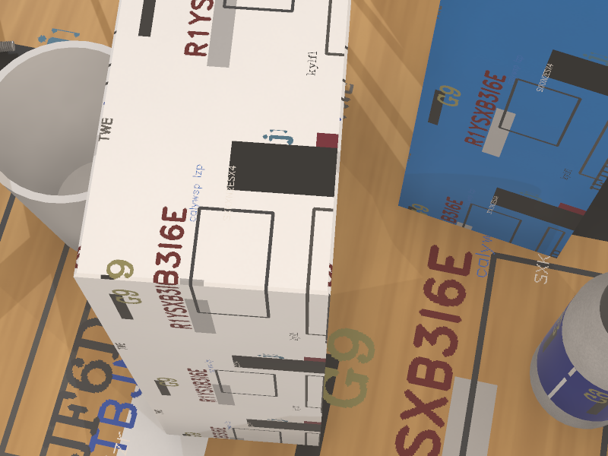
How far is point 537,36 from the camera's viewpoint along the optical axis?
32.4 centimetres

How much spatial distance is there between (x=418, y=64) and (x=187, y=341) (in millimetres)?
239

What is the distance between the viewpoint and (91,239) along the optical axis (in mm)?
259

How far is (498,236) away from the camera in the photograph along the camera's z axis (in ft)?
1.514

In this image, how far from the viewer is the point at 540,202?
41.9 centimetres

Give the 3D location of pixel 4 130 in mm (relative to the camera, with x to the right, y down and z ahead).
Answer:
(-115, -38, 413)

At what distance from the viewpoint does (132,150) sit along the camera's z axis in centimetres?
26.9

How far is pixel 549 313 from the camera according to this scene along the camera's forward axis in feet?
1.483

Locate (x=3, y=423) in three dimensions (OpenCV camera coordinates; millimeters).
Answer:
(-122, 79, 434)

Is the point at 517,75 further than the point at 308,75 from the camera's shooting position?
Yes

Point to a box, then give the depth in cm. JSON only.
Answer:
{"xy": [220, 210], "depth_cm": 26.2}

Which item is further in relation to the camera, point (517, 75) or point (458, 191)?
point (458, 191)

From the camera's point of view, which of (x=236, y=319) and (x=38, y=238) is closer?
(x=236, y=319)

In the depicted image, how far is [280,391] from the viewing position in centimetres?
34.9

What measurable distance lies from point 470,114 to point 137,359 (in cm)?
14.5

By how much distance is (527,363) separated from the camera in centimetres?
44.4

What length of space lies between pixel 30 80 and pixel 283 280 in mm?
200

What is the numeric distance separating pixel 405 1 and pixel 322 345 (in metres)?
0.260
